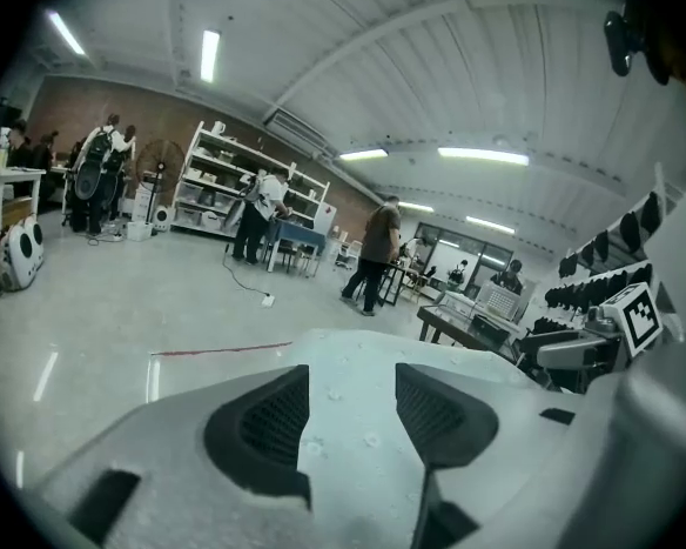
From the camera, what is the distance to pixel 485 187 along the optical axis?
2730mm

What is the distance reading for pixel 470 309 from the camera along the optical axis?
4.746 ft

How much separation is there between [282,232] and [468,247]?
5.500 meters

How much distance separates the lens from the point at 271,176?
2311 mm

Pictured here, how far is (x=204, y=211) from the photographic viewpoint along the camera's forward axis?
2.838 m

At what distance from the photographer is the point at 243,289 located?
69.91 inches

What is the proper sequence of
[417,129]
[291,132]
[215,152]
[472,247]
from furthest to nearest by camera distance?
[472,247]
[291,132]
[215,152]
[417,129]

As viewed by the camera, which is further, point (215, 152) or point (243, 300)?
point (215, 152)

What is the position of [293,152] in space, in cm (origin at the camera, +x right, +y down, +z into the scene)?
(-126.7, -305.0, 390.0)

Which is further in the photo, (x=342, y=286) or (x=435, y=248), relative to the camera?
(x=435, y=248)

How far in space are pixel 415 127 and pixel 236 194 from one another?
11.157 feet

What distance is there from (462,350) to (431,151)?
3.260 metres

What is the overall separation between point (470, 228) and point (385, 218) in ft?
15.044

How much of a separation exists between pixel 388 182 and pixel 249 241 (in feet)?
14.541

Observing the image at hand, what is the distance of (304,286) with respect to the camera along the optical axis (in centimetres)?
258.5

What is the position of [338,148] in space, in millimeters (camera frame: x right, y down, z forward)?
(-133, -3177, 3977)

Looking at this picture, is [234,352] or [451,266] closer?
[234,352]

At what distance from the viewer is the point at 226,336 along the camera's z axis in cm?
105.0

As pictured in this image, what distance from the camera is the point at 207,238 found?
3008mm

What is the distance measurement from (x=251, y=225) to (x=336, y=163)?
3.399 meters

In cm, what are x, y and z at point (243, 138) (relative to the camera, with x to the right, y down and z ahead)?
(-220.1, -299.6, 310.8)

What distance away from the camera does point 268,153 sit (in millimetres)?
3567

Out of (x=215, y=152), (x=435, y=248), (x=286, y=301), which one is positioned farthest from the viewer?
(x=435, y=248)
